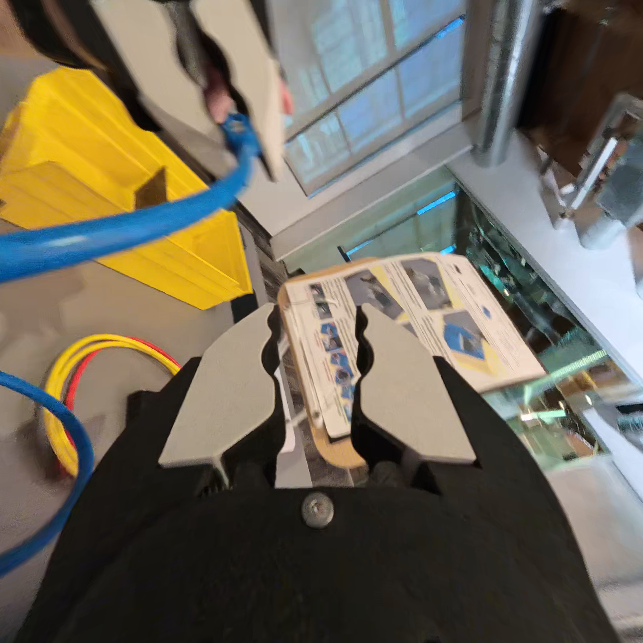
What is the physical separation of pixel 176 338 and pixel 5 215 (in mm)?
213

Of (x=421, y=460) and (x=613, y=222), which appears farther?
(x=613, y=222)

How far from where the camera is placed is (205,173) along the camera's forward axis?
104.66 inches

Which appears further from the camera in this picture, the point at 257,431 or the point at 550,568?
the point at 257,431

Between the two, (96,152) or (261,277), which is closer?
(96,152)

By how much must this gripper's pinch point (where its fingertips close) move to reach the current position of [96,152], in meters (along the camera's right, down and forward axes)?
(-0.331, -0.243, 0.255)

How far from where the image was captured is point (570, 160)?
266.8 centimetres

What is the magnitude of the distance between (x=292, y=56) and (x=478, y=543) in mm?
3258

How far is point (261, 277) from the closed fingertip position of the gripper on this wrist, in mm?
714

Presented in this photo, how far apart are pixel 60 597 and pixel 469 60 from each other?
400.4 cm

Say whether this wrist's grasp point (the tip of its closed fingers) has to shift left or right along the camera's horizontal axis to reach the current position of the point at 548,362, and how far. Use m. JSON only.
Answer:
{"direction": "right", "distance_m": 3.400}

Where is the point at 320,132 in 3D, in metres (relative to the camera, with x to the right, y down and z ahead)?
(-0.005, -2.043, 2.911)

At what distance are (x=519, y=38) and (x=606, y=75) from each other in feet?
3.009

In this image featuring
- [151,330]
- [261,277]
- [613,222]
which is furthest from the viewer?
[613,222]

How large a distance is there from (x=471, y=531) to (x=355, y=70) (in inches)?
136.96

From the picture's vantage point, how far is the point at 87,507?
0.054m

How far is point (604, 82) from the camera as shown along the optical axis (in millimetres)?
2270

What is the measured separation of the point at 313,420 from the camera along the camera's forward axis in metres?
0.390

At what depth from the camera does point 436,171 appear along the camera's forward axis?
3.379 m

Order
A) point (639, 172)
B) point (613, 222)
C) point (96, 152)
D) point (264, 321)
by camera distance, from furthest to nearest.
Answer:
point (613, 222), point (639, 172), point (96, 152), point (264, 321)

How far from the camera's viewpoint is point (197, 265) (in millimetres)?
383

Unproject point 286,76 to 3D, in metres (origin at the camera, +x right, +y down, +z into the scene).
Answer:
(-0.311, -2.198, 2.421)

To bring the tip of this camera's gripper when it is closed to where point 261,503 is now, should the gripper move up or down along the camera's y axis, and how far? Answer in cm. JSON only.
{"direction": "down", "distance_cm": 4.1}

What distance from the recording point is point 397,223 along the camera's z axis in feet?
14.718

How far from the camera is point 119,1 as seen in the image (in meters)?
0.119

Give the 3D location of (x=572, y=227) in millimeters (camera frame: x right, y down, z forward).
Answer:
(2305, -863, 2477)

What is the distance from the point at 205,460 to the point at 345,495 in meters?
0.033
